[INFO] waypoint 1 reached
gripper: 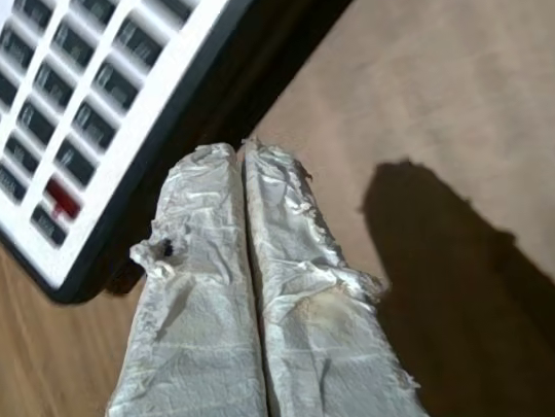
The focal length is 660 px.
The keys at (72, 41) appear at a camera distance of eight inches.
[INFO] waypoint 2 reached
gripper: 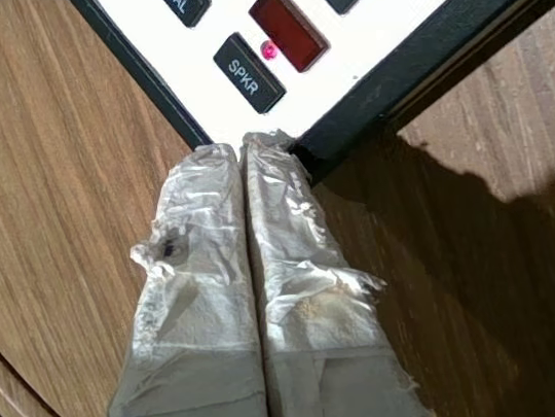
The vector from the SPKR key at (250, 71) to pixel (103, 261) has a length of four inches.
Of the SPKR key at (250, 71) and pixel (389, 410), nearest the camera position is pixel (389, 410).
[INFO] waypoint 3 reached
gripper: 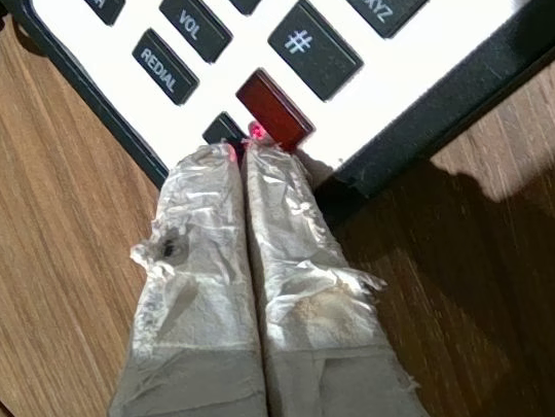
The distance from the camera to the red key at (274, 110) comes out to five inches.
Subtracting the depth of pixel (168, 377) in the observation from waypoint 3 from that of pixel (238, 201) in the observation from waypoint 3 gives one inch.
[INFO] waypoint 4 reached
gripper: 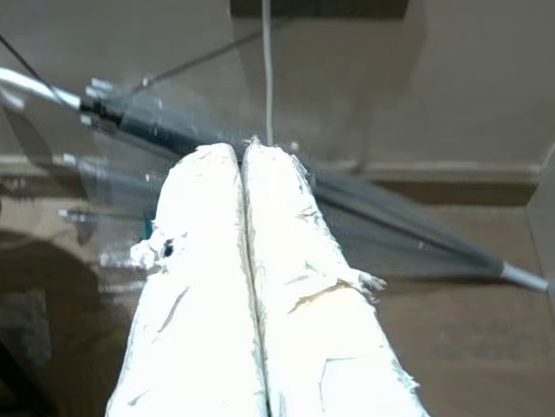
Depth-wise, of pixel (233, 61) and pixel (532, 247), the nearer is pixel (233, 61).
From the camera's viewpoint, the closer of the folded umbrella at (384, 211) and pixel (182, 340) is pixel (182, 340).
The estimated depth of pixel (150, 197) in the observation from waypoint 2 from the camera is eight inches.
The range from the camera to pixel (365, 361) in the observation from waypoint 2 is three inches.
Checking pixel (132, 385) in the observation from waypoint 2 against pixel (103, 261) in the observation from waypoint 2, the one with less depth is pixel (132, 385) in the observation from waypoint 2.
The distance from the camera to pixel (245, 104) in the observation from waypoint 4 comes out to thirty-one inches.
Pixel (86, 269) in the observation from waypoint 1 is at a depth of eight inches.
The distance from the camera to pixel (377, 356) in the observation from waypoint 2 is three inches.
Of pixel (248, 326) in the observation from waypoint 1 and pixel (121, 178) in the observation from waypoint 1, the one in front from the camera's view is pixel (248, 326) in the observation from waypoint 1.
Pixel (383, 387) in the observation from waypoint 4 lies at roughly three inches from the camera.
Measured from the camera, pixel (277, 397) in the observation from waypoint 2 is three inches away.
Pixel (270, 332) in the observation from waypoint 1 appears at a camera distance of three inches.
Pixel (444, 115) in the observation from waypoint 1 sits seven inches from the camera.
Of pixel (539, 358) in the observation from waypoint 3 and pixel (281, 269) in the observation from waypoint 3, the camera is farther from pixel (539, 358) in the observation from waypoint 3.
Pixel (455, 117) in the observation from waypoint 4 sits thirty-two inches from the camera.
